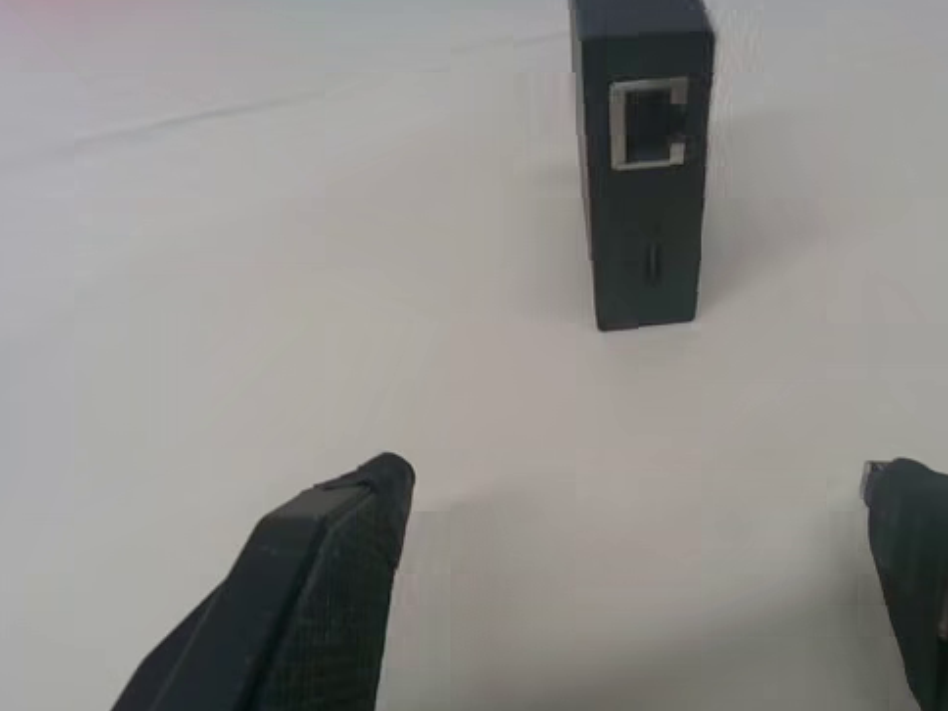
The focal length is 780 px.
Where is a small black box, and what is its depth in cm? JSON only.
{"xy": [643, 36], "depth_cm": 10.9}
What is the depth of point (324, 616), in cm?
6.9
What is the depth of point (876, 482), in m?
0.097
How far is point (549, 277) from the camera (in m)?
0.161
